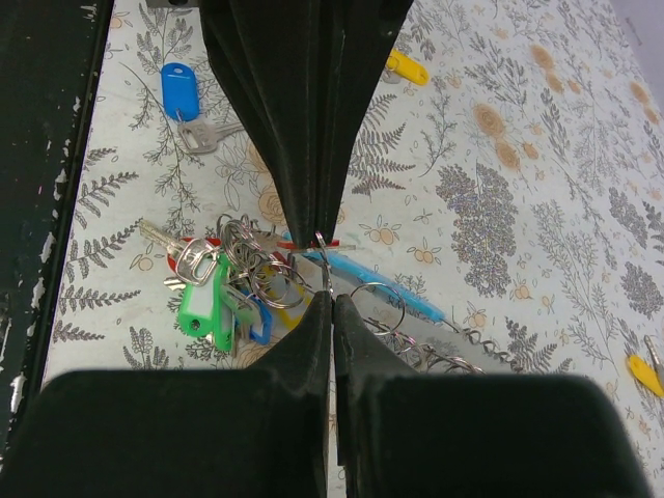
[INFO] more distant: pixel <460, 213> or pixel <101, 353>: pixel <460, 213>
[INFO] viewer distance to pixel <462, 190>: 34.7 cm
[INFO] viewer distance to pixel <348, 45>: 9.8 cm
